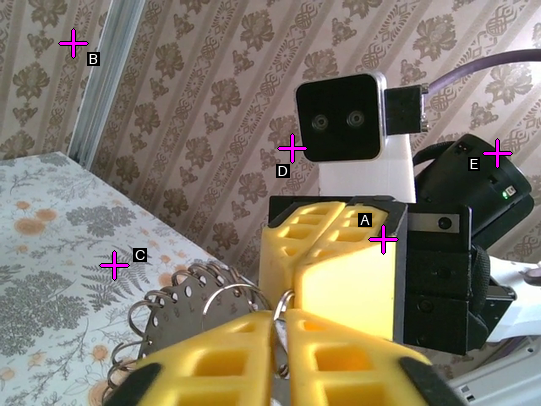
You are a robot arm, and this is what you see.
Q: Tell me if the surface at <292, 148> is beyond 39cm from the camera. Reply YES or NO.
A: YES
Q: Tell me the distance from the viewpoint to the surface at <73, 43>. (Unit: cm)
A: 61.7cm
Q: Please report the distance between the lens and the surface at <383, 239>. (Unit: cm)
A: 10.8cm
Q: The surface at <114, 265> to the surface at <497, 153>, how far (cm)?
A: 54.9cm
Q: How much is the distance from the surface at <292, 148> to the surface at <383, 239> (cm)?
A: 56.3cm
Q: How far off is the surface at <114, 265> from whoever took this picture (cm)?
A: 54.8cm
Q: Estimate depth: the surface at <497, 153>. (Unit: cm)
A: 20.9cm
